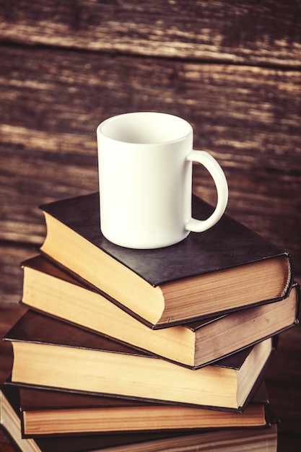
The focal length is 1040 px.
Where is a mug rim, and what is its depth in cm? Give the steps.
Location: (141, 115)
Opposite edges: (97, 128), (192, 128)
Apparent size = 192 - 97 = 95 px
True size ≈ 8.2 cm
Distance from the camera = focal length × true size / apparent size = 1040 × 8.2 / 95 = 89.8 cm
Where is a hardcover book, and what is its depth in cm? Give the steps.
Location: (144, 338)
Opposite edges: (22, 297), (295, 323)
Apparent size = √((295 - 22)² + (323 - 297)²) = 274 px
True size ≈ 23.6 cm
Distance from the camera = focal length × true size / apparent size = 1040 × 23.6 / 274 = 89.6 cm
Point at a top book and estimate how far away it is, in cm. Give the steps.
Location: (169, 268)
Opposite edges: (42, 245), (289, 286)
Apparent size = √((289 - 42)² + (286 - 245)²) = 250 px
True size ≈ 21.0 cm
Distance from the camera = focal length × true size / apparent size = 1040 × 21.0 / 250 = 87.4 cm
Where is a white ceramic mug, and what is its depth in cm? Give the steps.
Location: (151, 180)
Opposite edges: (138, 112), (163, 246)
Apparent size = √((163 - 138)² + (246 - 112)²) = 136 px
True size ≈ 11.4 cm
Distance from the camera = focal length × true size / apparent size = 1040 × 11.4 / 136 = 87.2 cm
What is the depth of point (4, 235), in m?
1.196
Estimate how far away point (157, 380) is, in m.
0.884
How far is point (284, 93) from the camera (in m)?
1.065
